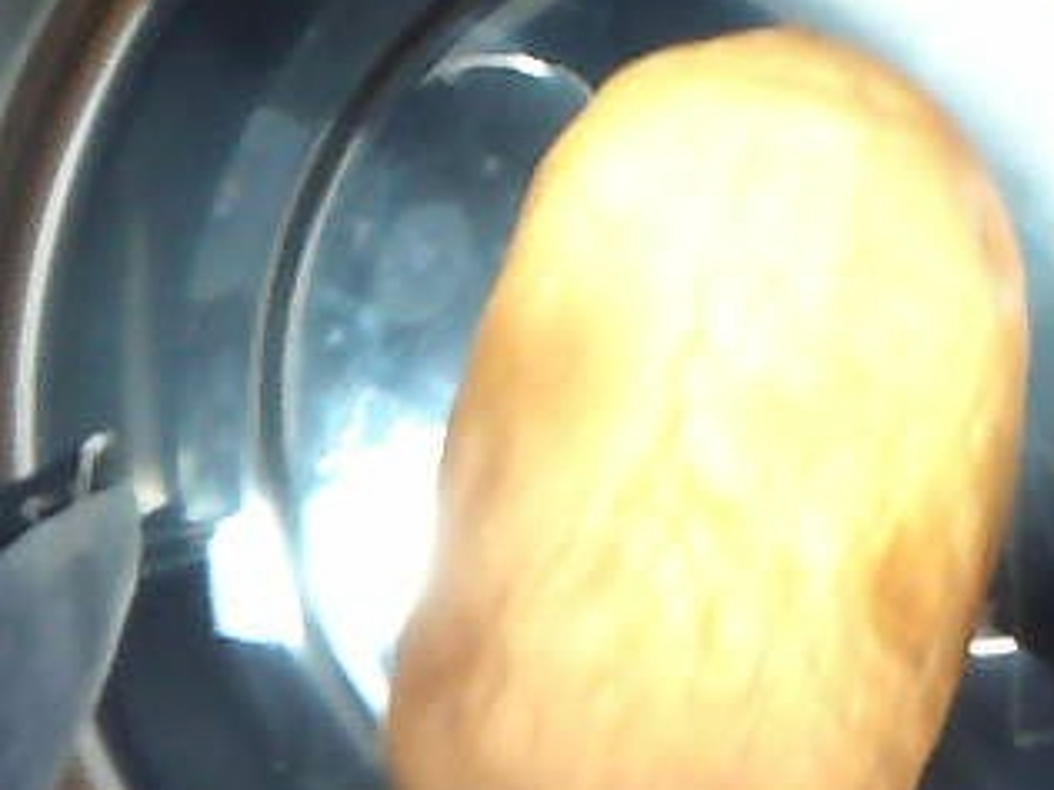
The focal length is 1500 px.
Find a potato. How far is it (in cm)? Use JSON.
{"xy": [732, 461], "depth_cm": 11.1}
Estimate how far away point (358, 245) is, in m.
0.190
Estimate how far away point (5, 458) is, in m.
0.167
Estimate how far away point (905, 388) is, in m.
0.115
